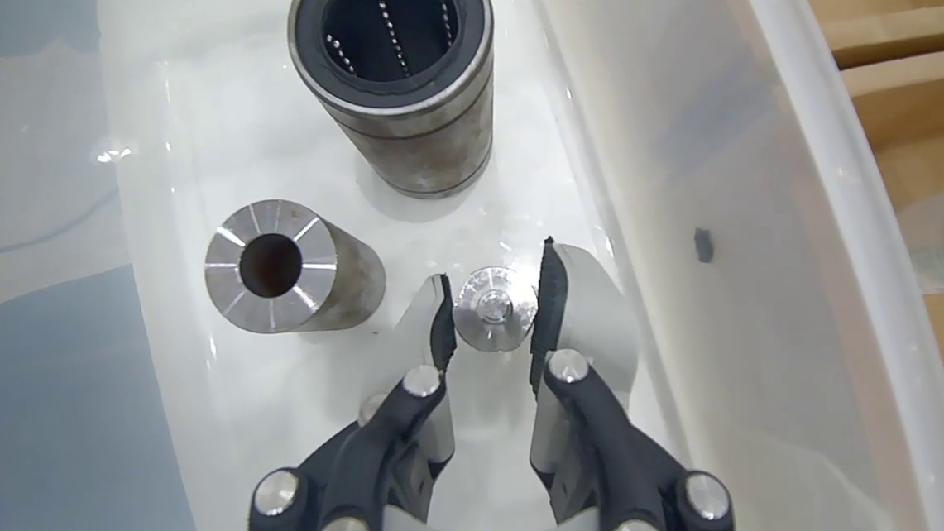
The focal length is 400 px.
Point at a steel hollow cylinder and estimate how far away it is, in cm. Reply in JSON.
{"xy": [392, 18], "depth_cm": 11.2}
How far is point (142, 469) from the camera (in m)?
0.148
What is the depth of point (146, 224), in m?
0.157
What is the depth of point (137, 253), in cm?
15.5
